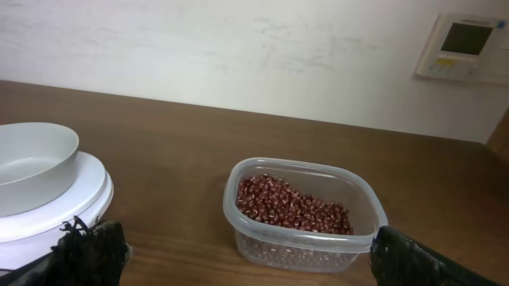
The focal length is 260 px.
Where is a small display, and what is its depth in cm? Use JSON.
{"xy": [467, 36], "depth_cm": 51.6}
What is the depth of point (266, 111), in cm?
62.1
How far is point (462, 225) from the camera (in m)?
0.365
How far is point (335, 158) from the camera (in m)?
0.482
